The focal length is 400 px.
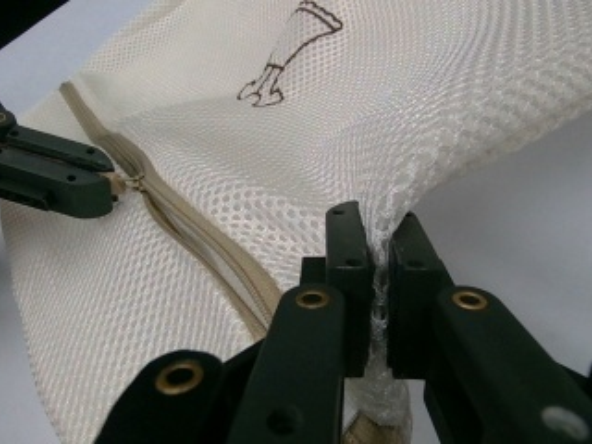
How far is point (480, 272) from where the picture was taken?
0.160 metres

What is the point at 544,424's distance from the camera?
0.143 feet

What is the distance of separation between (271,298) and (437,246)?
0.307 ft

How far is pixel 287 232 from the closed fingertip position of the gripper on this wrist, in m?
0.027

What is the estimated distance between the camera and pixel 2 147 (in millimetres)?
168

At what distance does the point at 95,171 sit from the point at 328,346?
0.148 meters

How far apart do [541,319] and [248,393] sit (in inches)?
5.27

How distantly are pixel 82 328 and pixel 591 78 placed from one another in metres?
0.198

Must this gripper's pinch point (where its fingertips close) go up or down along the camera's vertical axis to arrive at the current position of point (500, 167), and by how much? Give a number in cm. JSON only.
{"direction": "up", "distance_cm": 3.2}

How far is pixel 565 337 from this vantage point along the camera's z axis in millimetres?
137

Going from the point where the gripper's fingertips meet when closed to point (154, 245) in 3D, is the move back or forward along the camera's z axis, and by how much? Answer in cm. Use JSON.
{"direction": "forward", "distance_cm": 5.5}

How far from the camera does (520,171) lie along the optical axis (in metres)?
0.177

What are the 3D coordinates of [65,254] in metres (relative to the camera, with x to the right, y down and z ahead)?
(-0.103, 0.015, 0.190)

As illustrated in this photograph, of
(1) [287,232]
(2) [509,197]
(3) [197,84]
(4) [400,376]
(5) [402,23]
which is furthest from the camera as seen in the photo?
(3) [197,84]

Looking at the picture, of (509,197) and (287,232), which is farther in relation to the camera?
(509,197)

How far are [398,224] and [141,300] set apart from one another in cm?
10.6

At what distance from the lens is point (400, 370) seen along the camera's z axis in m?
0.078

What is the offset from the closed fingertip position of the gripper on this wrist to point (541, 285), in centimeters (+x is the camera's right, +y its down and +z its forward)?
(7.7, 1.9, 3.8)

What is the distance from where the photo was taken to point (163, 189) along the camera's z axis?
17.4cm

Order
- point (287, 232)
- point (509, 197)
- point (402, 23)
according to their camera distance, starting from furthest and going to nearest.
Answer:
point (402, 23)
point (509, 197)
point (287, 232)

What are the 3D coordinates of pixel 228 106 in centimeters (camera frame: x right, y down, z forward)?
(-4.4, -7.6, 26.9)

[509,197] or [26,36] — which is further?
[26,36]

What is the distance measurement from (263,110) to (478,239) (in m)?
0.153

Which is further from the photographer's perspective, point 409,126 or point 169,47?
point 169,47

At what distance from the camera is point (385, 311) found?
8.5cm

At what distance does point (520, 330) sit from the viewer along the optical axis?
6.0 cm

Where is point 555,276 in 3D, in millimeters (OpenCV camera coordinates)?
(102, 21, 149)
